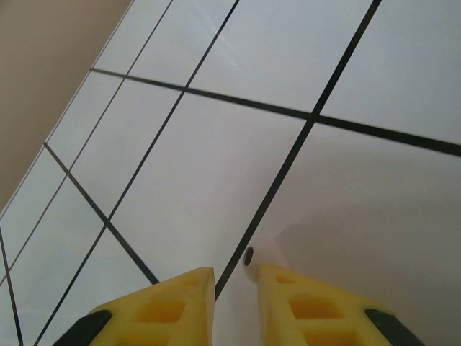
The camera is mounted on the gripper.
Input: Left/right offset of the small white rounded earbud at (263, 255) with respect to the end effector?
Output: Should be 1.1 cm right.
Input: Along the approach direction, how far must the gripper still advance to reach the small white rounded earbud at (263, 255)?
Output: 1.6 cm.
